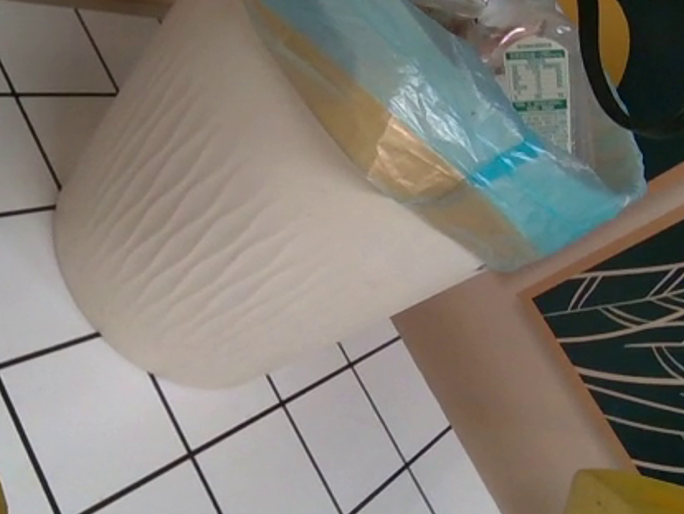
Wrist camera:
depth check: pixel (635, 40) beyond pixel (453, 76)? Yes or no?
yes
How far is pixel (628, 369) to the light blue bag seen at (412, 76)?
~47.8 cm
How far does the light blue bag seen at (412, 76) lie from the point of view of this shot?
~25.0 cm
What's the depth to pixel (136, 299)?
~39.5 cm
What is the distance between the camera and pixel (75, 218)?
~40.2 cm
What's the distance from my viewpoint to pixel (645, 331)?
~61.6 cm
